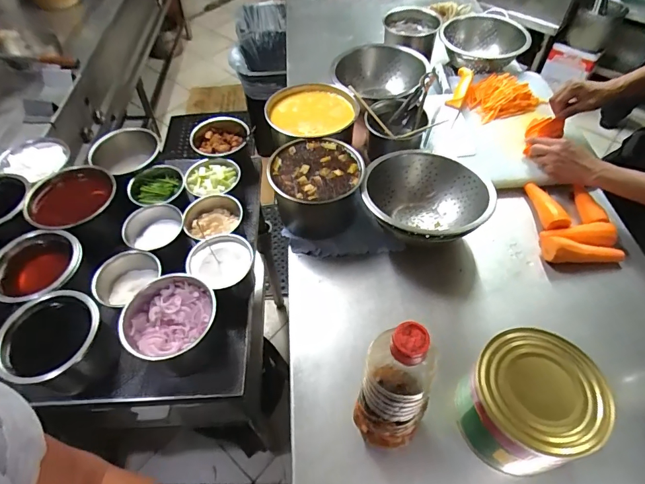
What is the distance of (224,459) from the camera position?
128.0cm

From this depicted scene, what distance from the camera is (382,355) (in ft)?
1.383

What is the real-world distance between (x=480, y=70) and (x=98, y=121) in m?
1.316

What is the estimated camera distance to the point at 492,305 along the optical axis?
70.8 centimetres

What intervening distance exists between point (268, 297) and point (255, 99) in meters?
0.913

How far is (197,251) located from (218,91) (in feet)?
6.719

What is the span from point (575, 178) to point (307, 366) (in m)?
0.634

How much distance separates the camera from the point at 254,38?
2012 millimetres

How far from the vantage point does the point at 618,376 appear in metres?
0.663

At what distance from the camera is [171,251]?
82.2 cm

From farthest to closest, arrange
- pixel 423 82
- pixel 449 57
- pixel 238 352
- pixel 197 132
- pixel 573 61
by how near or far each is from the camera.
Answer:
pixel 573 61 → pixel 449 57 → pixel 197 132 → pixel 423 82 → pixel 238 352

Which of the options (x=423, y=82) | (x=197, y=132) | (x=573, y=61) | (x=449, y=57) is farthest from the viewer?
(x=573, y=61)

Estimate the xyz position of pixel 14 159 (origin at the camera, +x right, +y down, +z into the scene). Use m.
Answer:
(-0.759, -0.205, 1.001)

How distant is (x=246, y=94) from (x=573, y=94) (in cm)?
146.5

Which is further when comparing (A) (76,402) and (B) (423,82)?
(B) (423,82)

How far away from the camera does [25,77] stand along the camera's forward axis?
4.421ft

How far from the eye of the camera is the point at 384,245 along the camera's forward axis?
29.96 inches

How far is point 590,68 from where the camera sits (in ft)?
6.985

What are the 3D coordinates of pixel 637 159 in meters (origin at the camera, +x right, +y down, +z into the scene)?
(0.664, -0.173, 0.855)

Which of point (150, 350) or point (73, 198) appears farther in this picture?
point (73, 198)

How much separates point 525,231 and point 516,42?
2.130ft

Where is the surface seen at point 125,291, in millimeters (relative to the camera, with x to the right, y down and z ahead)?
(-394, 100, 810)

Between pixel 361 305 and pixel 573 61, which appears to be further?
pixel 573 61
